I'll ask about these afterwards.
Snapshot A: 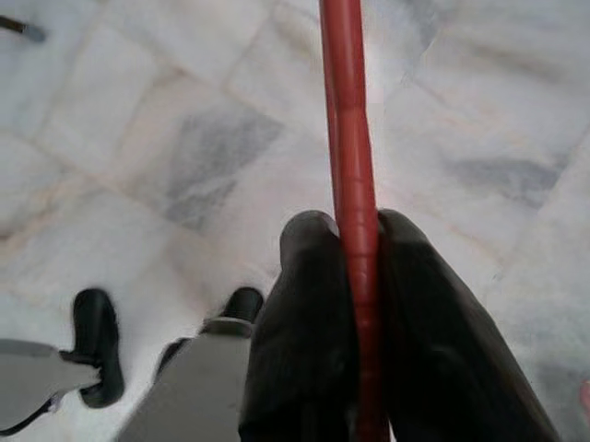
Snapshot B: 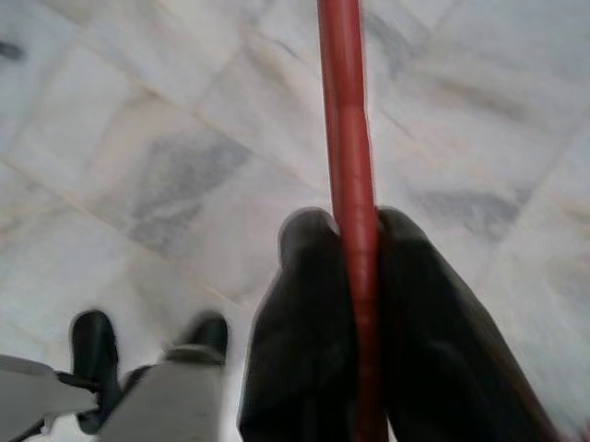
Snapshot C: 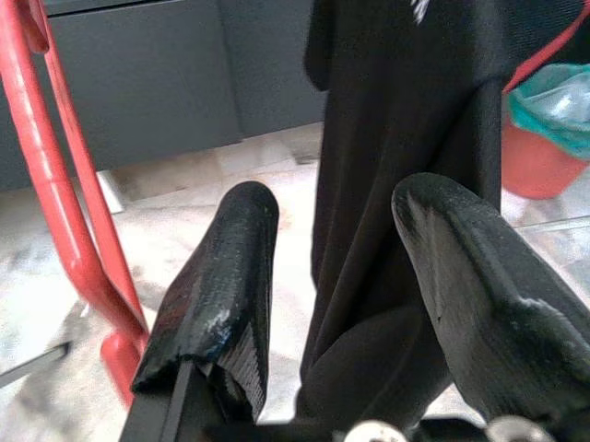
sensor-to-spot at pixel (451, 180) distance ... 0.087 m
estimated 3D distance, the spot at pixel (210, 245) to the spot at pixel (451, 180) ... 0.057 m
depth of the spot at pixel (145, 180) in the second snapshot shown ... 0.660 m
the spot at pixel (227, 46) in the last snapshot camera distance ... 0.684 m
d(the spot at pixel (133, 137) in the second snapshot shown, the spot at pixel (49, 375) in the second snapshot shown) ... 0.401 m
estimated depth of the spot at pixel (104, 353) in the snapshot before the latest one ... 0.595 m
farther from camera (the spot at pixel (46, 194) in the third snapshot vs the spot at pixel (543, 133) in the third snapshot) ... the spot at pixel (543, 133) in the third snapshot
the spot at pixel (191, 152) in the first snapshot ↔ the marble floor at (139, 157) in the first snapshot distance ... 0.091 m
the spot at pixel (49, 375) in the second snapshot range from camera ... 0.448 m
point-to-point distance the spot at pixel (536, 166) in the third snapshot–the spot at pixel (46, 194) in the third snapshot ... 1.032 m
